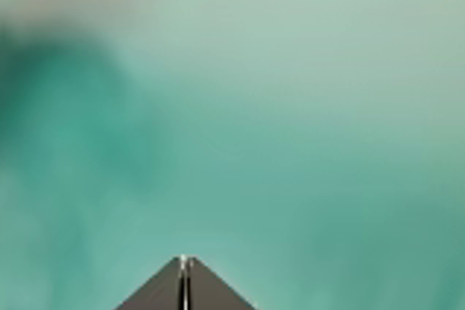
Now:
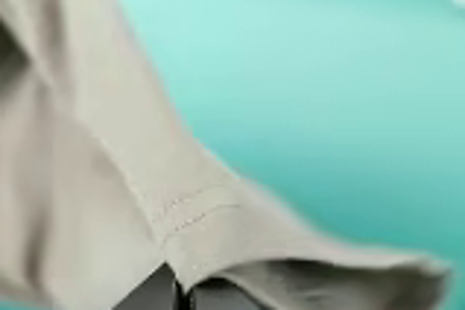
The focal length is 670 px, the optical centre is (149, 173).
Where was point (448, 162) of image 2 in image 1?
out of view
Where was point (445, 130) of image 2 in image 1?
out of view
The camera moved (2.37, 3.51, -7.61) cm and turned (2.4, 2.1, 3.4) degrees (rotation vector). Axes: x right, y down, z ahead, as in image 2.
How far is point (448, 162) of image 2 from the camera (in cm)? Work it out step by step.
In image 1: out of view, so can't triangulate
Estimated depth: about 54.2 cm
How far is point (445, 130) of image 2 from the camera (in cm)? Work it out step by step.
In image 1: out of view, so can't triangulate
Estimated depth: about 55.3 cm
